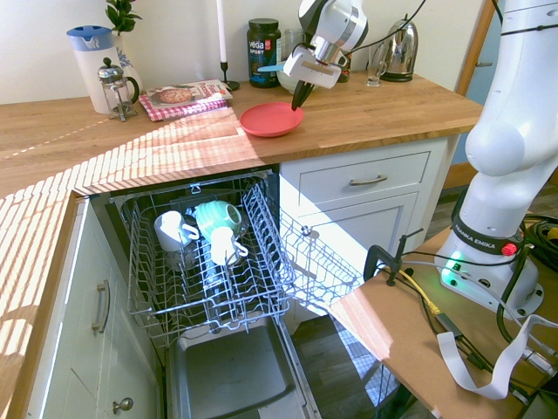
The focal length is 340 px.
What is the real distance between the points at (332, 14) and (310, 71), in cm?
19.2
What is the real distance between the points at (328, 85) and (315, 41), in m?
0.150
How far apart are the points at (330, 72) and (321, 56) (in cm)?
9.2
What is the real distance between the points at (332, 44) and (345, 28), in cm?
10.8
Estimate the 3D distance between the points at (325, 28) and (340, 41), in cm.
5.4
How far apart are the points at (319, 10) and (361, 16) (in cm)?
11.3
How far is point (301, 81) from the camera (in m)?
1.011
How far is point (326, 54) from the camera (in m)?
0.942
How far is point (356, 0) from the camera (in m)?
0.850
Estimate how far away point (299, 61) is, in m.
0.935
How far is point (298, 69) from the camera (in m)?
0.952
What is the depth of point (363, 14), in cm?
82.9
